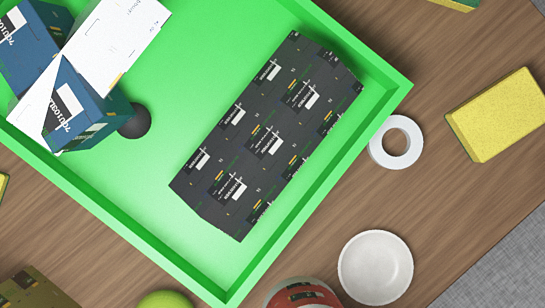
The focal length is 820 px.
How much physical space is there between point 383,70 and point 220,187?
0.200m

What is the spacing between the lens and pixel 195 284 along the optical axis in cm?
81.4

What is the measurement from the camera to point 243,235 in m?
0.835

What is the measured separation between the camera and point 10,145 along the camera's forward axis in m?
0.803

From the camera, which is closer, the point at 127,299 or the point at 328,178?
the point at 328,178

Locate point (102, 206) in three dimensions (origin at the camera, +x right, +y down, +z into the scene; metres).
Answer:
(-0.170, 0.053, 0.816)

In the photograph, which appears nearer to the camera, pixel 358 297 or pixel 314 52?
pixel 314 52

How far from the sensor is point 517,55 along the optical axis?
0.901m

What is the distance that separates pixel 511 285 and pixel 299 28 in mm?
1020

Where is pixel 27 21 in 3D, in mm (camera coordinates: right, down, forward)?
(-230, -125, 768)

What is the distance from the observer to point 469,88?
2.949 ft

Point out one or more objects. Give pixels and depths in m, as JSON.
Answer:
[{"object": "box", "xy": [267, 135], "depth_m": 0.792}, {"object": "sponge", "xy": [498, 115], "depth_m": 0.864}, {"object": "bowl", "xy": [375, 267], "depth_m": 0.894}]

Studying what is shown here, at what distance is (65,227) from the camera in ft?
2.891

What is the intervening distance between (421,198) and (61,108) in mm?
396

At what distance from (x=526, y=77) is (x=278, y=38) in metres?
0.266

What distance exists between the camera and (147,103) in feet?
2.887

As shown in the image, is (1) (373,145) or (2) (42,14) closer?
(2) (42,14)

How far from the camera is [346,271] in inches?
34.99
